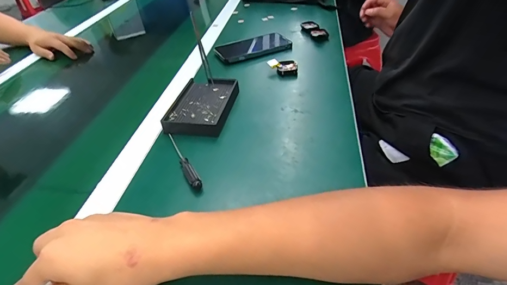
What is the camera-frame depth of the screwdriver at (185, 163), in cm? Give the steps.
Edge pixels: (168, 133), (199, 191)
Real size across the line of sight ≈ 9.0 cm
Size in pixels = √((199 − 168)² + (191 − 133)²) = 66 px
Focal length ≈ 310 px
Depth = focal length × real size / size in pixels = 310 × 9.0 / 66 = 42.3 cm
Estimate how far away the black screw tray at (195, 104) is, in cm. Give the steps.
Edge pixels: (164, 131), (237, 80)
Real size across the line of sight ≈ 14.7 cm
Size in pixels = √((237 − 164)² + (131 − 80)²) = 89 px
Depth = focal length × real size / size in pixels = 310 × 14.7 / 89 = 51.2 cm
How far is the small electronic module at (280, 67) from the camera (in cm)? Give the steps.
Edge pixels: (267, 63), (298, 65)
Real size across the line of sight ≈ 6.0 cm
Size in pixels = √((298 − 267)² + (65 − 63)²) = 31 px
Depth = focal length × real size / size in pixels = 310 × 6.0 / 31 = 60.0 cm
